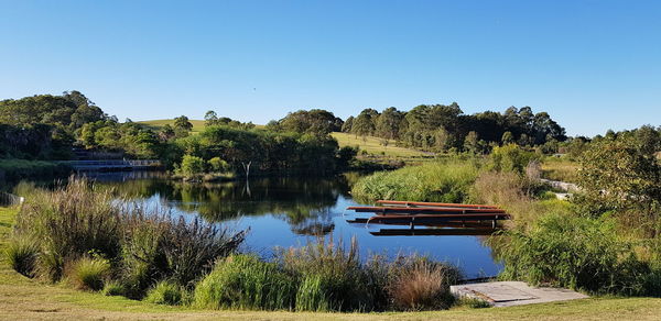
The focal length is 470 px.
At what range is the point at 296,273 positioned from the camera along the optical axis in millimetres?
9164

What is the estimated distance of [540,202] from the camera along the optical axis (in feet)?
63.8

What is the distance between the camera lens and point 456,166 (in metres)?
30.9

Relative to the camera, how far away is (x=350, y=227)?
2078 centimetres

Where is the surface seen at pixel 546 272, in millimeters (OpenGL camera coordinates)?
(4411, -2278, -9672)

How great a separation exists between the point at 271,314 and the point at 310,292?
1.67 m

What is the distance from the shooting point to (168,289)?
857 cm

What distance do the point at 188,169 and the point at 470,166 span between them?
100 feet

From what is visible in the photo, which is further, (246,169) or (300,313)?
(246,169)

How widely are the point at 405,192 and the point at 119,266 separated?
22.8 m

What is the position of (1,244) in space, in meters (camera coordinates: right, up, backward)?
(-7.42, -1.90, -10.70)

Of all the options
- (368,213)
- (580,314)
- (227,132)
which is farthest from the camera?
(227,132)

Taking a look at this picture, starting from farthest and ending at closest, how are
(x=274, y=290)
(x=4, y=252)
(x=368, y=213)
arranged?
(x=368, y=213)
(x=4, y=252)
(x=274, y=290)

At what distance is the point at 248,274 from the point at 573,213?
11082mm

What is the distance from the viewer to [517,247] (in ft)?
33.9

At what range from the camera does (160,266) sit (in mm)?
9688

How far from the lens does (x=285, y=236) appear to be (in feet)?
58.5

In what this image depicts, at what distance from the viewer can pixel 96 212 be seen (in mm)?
10391

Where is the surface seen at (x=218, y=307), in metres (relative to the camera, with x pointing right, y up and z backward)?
(-1.82, -2.40, -7.73)

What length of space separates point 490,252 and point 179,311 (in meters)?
11.5

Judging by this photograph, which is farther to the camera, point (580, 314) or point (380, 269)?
point (380, 269)

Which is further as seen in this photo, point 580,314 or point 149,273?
point 149,273

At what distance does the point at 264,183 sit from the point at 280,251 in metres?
36.9
